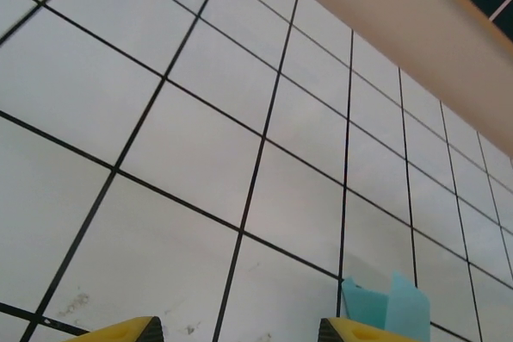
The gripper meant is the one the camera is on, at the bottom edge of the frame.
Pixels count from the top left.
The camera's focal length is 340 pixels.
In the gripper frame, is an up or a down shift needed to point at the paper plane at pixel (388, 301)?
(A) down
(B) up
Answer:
A
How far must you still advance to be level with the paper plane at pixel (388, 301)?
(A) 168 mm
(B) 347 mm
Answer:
A
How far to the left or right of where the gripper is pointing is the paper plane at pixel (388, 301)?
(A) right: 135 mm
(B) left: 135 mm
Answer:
A
